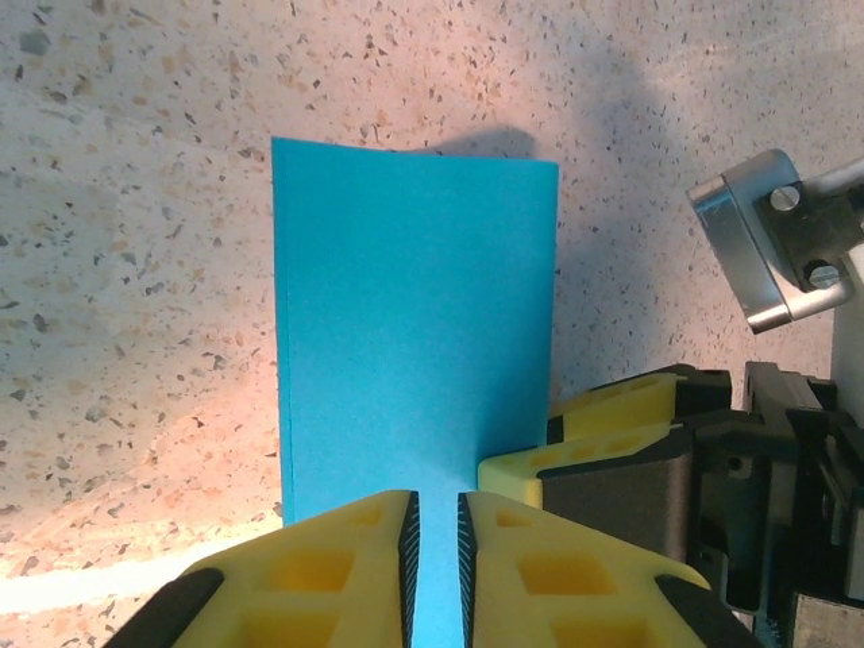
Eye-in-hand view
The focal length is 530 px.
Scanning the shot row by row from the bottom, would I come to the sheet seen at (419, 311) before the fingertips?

no

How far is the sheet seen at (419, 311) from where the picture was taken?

6.2 inches

